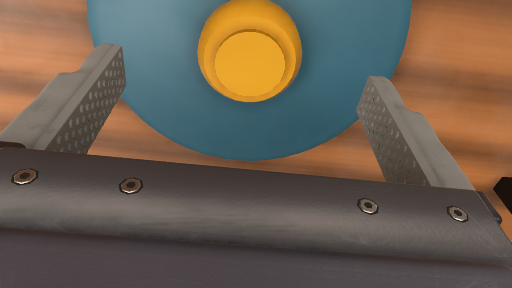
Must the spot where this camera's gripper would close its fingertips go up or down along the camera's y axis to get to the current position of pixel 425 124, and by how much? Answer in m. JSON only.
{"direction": "down", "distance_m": 0.023}

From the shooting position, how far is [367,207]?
0.074 m

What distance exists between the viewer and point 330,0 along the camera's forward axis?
17.8 cm

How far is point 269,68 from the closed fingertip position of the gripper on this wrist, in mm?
22

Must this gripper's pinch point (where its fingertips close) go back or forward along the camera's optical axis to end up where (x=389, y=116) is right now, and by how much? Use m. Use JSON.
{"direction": "back", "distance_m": 0.026}

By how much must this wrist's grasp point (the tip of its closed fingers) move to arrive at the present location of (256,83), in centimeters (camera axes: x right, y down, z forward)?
(0.5, -0.2, 2.2)

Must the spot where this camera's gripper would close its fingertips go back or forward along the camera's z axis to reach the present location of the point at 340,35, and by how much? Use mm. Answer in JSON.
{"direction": "forward", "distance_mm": 29}

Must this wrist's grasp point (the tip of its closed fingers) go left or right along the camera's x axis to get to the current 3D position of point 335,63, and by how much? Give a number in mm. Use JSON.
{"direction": "right", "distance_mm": 50}

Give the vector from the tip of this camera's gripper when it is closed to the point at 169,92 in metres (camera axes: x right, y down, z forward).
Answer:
(-0.049, -0.002, 0.050)

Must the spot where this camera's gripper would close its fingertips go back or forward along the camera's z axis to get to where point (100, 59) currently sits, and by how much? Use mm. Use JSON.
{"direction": "back", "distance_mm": 25}

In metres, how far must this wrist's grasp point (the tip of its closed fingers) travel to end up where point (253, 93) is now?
0.026

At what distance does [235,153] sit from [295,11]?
10.4 cm

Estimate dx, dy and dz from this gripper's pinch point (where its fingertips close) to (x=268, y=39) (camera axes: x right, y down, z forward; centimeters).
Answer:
(1.0, -2.1, 0.7)

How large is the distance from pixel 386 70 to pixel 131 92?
0.154m

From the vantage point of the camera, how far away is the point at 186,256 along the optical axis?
0.059m

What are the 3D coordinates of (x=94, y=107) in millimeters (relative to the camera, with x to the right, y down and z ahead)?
(-58, -13, 124)

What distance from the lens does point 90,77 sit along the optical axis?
4.96 inches

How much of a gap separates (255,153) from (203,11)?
10.2 centimetres

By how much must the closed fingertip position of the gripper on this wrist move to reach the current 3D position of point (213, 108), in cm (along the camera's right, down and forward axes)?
(-2.3, 0.7, 5.8)

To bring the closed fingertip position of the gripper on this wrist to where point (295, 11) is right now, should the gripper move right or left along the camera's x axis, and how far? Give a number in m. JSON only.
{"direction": "right", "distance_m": 0.025}
